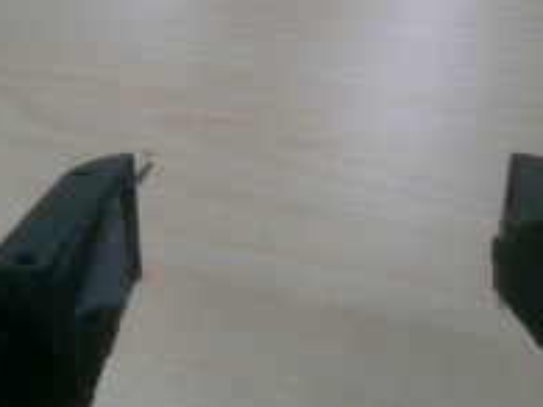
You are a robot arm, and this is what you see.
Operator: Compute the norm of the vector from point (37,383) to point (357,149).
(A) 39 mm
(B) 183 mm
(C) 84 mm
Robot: B
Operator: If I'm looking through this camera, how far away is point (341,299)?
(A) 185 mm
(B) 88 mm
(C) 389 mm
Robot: A
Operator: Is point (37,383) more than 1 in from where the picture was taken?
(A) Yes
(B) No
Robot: A
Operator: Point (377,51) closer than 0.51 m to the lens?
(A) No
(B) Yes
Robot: B
